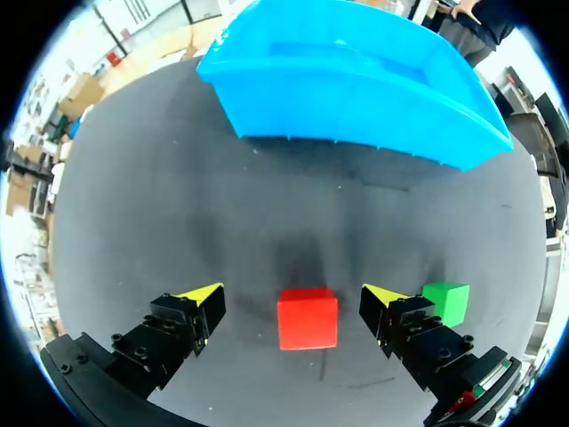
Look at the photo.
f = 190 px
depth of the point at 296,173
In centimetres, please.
12.4
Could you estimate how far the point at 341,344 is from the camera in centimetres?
10.6
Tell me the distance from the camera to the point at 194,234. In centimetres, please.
11.6
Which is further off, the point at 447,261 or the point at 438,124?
point at 447,261
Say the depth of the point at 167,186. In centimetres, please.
12.1
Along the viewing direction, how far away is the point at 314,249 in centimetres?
11.6
